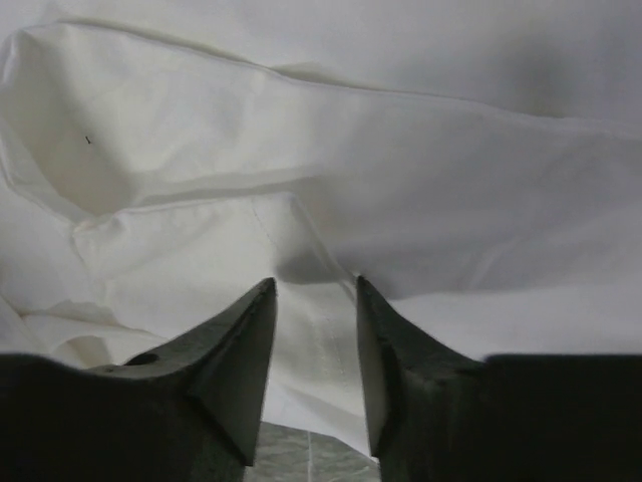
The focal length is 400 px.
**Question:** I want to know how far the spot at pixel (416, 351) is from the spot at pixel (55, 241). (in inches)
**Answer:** 7.6in

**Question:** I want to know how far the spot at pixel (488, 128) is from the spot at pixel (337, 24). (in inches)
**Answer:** 2.2in

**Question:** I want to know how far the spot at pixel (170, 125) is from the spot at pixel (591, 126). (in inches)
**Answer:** 5.6in

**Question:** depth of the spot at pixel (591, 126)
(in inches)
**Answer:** 4.5in

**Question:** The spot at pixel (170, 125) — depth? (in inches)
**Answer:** 5.8in

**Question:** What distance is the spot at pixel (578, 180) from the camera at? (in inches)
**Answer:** 4.8in

